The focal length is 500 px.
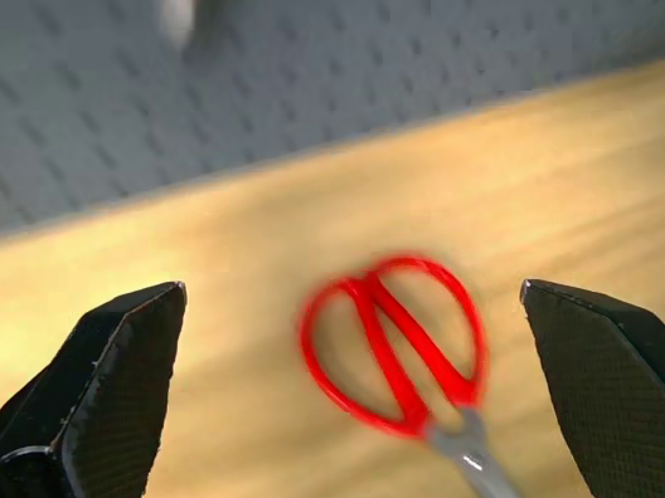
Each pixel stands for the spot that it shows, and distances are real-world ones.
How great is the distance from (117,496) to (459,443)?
0.593ft

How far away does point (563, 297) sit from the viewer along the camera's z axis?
9.1cm

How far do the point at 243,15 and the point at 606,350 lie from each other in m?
0.208

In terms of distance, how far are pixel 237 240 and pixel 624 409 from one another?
0.716 feet

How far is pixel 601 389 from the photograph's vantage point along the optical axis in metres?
0.078

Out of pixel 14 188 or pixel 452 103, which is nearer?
pixel 14 188

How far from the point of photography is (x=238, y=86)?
0.831 feet

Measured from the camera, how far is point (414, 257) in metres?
0.263

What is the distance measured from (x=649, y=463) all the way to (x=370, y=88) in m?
0.259

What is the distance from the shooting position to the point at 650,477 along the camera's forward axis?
0.218 feet

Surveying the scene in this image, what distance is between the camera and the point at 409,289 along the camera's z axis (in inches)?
10.22

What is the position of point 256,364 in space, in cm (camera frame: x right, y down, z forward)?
(-3.6, 5.5, 23.3)

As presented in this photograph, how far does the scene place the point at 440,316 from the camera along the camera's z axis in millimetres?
253

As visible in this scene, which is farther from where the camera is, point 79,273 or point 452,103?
point 452,103

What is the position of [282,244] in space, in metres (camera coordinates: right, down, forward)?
(-0.027, -0.002, 0.268)

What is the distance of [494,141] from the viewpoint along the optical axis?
1.048 ft

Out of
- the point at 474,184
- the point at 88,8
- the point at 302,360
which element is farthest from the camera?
the point at 474,184

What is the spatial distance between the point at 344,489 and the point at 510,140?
233 mm

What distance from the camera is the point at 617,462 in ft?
0.241

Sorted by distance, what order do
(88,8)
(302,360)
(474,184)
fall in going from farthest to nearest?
(474,184), (302,360), (88,8)

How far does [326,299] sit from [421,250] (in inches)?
2.37

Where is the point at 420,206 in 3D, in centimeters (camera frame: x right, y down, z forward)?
(5.0, -2.4, 28.7)

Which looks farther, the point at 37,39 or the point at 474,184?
the point at 474,184
